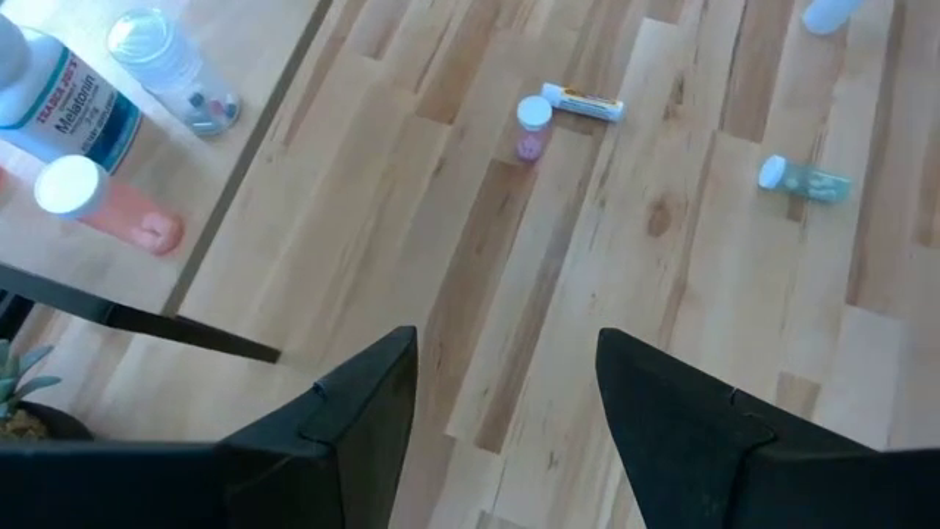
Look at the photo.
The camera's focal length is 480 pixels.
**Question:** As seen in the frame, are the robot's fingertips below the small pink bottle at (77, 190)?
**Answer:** yes

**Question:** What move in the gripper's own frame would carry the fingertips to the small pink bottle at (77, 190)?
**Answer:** left 6.7 inches, up 0.8 inches, forward 3.7 inches

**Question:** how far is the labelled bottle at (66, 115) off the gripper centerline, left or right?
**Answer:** left 8.0 inches

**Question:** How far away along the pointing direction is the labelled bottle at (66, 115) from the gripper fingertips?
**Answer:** 5.4 inches

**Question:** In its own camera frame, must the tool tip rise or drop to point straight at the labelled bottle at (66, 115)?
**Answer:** up

